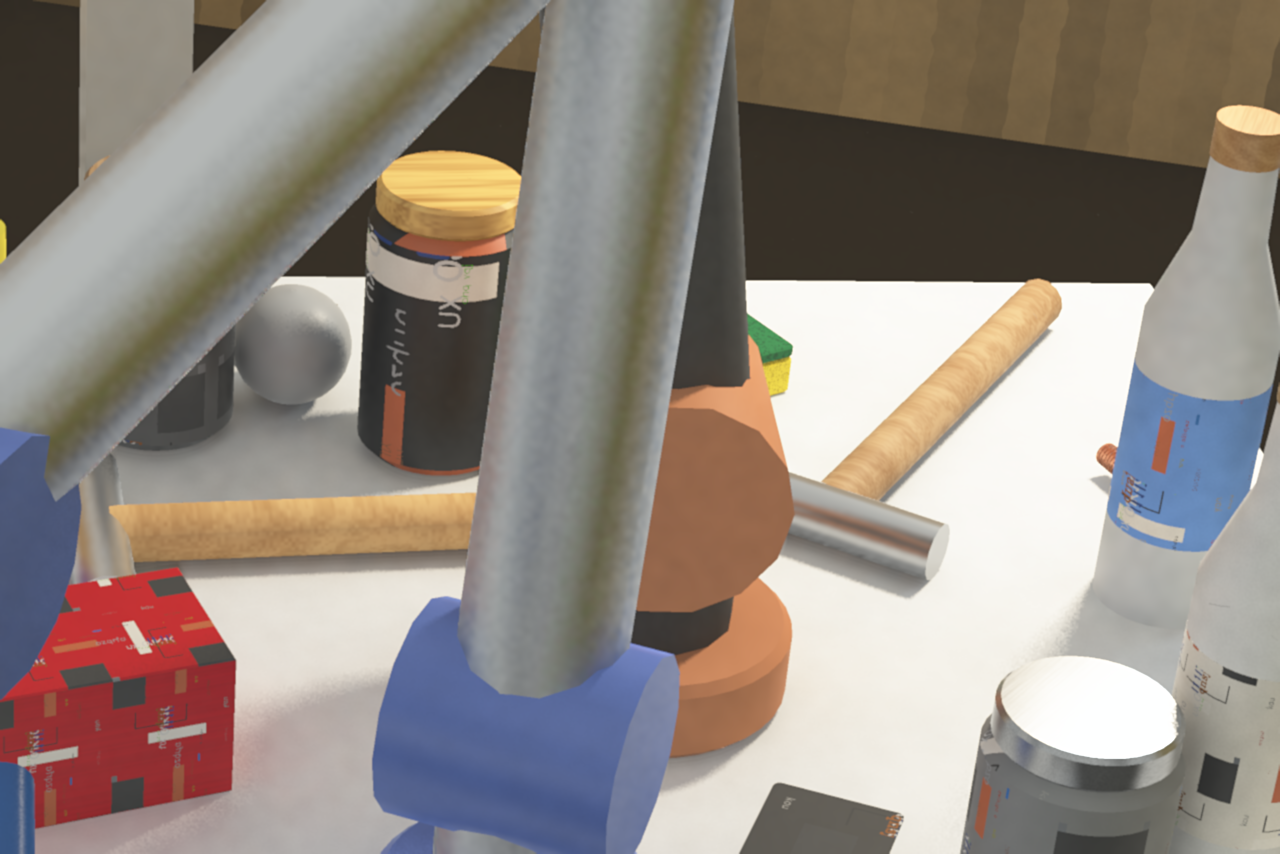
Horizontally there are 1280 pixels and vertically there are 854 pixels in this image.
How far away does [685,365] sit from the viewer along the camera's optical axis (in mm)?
1217

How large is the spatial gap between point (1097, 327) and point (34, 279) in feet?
2.821

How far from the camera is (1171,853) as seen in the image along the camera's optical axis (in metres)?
1.205

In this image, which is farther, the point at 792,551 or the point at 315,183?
the point at 792,551

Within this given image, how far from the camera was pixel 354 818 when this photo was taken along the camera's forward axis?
1224mm

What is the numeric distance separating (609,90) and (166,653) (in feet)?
1.048

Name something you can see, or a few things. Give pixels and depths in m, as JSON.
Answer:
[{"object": "jar", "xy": [434, 308], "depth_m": 1.412}]

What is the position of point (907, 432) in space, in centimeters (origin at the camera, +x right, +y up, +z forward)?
(12.5, -0.3, 148.8)

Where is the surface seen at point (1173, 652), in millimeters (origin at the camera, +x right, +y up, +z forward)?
(232, -98, 1384)

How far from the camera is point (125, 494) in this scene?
142.0 centimetres

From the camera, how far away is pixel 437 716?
3.538ft

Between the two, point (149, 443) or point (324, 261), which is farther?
point (324, 261)

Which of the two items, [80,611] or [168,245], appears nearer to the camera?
[168,245]

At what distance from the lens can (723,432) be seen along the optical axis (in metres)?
1.214

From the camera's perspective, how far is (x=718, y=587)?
124.8 centimetres

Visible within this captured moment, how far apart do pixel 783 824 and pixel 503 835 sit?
0.185 meters

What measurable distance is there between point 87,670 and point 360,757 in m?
0.127

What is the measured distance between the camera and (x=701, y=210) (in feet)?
3.901
